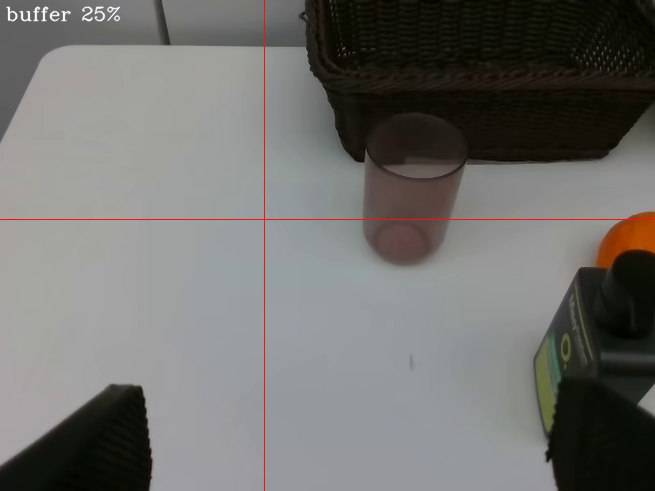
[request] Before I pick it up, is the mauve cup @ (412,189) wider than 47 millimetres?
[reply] yes
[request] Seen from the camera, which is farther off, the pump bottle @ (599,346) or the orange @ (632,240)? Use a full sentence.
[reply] Comparing how far the pump bottle @ (599,346) and the orange @ (632,240) are from the camera, the farther is the orange.
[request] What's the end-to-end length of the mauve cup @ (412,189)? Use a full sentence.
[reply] The true length of the mauve cup @ (412,189), not its pixel size, is 110 millimetres.
